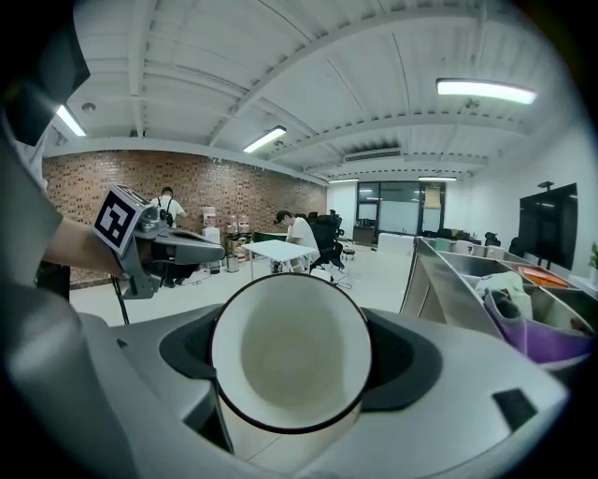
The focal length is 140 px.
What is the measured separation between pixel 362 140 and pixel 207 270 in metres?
4.413

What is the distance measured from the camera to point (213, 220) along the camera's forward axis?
8.938 ft

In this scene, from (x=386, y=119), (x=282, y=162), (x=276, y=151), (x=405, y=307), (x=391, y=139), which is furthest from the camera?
(x=282, y=162)

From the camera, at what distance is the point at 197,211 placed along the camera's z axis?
263.9 centimetres

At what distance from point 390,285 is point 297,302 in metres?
2.791

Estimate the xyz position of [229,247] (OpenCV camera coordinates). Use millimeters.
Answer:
(-1552, 244, 3201)

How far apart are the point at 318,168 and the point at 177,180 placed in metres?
3.894

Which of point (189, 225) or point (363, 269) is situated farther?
point (363, 269)

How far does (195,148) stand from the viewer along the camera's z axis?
239.0 centimetres

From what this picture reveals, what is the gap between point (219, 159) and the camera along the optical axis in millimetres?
2801

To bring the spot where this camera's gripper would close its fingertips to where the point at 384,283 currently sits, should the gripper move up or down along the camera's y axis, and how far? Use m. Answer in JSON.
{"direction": "down", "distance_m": 0.787}

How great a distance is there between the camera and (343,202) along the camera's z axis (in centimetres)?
561.5

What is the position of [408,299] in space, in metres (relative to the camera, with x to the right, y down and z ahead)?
(0.573, 0.314, 0.561)

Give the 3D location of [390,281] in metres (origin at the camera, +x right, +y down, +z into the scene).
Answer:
(1.809, 0.830, 2.316)

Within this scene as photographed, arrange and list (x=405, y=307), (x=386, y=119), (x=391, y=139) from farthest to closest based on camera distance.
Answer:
(x=391, y=139)
(x=386, y=119)
(x=405, y=307)

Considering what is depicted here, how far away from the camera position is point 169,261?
6.22 inches

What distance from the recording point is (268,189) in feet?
13.094

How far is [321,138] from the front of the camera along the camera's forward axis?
101.93 inches

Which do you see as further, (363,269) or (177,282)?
(363,269)

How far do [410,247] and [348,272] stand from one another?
277.6 centimetres

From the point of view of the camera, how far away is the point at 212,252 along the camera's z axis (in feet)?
0.636

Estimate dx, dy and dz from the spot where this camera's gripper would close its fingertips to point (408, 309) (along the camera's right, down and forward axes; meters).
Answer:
(0.538, 0.281, 0.402)

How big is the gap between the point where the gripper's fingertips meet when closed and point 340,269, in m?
3.067

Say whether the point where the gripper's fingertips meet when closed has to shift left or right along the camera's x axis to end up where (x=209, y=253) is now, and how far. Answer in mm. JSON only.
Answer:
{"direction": "left", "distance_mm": 118}

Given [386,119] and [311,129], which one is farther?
[311,129]

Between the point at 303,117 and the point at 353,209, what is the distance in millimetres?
4104

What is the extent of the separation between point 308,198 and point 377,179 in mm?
2722
